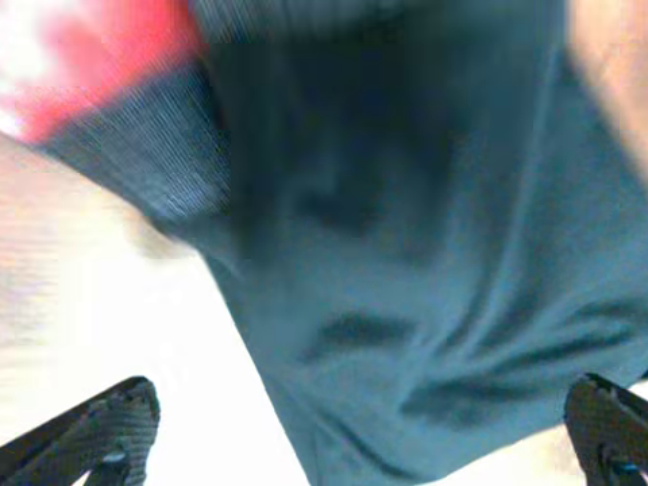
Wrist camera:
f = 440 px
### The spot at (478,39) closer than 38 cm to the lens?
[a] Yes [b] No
a

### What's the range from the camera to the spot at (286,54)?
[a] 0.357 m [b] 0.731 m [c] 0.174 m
c

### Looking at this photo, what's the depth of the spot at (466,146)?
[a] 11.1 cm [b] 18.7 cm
b

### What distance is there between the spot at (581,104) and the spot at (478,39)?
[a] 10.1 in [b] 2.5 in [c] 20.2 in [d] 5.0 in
b

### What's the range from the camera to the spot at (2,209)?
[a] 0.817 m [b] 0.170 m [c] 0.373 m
b

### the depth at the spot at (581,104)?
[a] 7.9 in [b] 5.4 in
a

